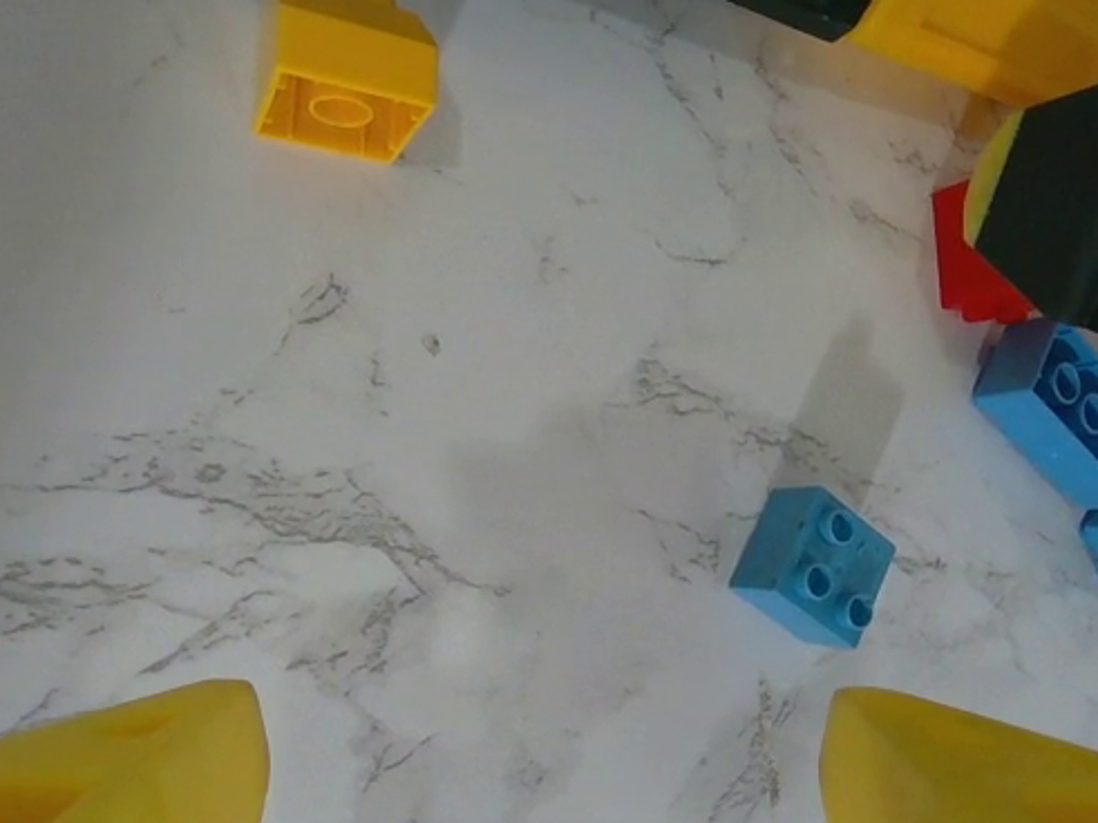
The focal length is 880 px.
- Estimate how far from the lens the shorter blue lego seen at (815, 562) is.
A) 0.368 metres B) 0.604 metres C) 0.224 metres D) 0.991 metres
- C
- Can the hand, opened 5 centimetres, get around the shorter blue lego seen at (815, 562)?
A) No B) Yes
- B
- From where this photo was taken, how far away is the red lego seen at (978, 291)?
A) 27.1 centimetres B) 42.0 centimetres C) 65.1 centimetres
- A
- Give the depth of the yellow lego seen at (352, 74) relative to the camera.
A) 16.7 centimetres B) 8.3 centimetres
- A
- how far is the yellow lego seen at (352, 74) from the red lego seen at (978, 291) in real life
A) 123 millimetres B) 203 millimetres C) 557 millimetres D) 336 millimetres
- B
